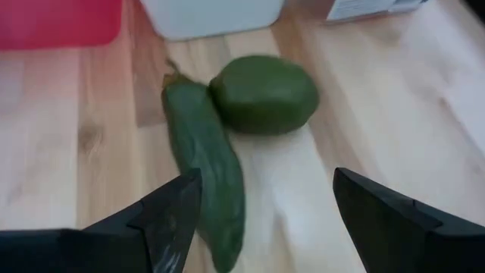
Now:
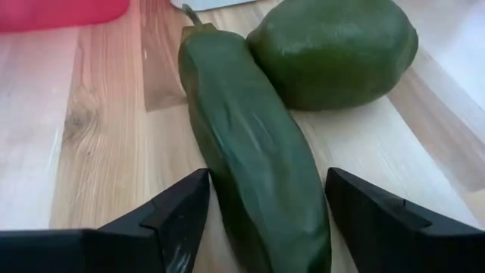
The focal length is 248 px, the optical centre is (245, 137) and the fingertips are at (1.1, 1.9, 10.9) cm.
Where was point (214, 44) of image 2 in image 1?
[186, 92]
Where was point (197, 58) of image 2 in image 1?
[174, 103]
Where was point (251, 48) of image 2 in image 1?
[212, 92]
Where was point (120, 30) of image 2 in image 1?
[114, 53]
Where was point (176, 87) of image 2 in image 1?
[160, 110]
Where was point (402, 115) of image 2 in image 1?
[313, 136]
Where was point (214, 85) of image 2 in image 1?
[184, 127]
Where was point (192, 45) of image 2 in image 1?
[171, 92]
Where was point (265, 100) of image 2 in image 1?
[216, 137]
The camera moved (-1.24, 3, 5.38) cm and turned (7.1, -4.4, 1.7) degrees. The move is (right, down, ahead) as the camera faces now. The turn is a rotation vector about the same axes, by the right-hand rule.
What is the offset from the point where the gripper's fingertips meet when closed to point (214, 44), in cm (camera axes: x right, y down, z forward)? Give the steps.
Same point in image 1: (186, 92)
Lens distortion: small
With the camera's turn undone = (186, 92) rotated by (-7.1, 4.4, -1.7) degrees = (206, 125)
Shift in y = 125 - 44 = 81 px
Pixels from centre = 125 - 137 = -12 px
Depth = (focal length · move down - pixels from centre · move ahead) / shift = (248 · 3 - (-12) · 5.38) / 81 = (744 - (-64.56)) / 81 = 808.56 / 81 = 10.0 cm
Right of the camera = (x - centre x) · depth / focal length = (214 - 245) · 10.0 / 248 = -1.2 cm
Down from the camera = (y - centre y) · depth / focal length = (44 - 137) · 10.0 / 248 = -3.8 cm
From the fingertips = (right, down, depth) - fingertips = (-1.2, -3.8, 10.0) - (1.1, 1.9, 10.9) = (-2.3, -5.7, -0.9) cm
If I closed now, would that point be between the fingertips? no
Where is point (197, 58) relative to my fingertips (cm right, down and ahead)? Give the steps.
Same point in image 1: (174, 103)
Lens distortion: small
With the camera's turn undone = (174, 103) rotated by (-7.1, 4.4, -1.7) degrees = (194, 136)
Shift in y = 136 - 58 = 78 px
Pixels from centre = 136 - 137 = -1 px
Depth = (focal length · move down - pixels from centre · move ahead) / shift = (248 · 3 - (-1) · 5.38) / 78 = (744 - (-5.38)) / 78 = 749.38 / 78 = 9.6 cm
Right of the camera = (x - centre x) · depth / focal length = (197 - 245) · 9.6 / 248 = -1.9 cm
Down from the camera = (y - centre y) · depth / focal length = (58 - 137) · 9.6 / 248 = -3.1 cm
From the fingertips = (right, down, depth) - fingertips = (-1.9, -3.1, 9.6) - (1.1, 1.9, 10.9) = (-3.0, -5.0, -1.3) cm
If I closed now, would that point be between the fingertips? no
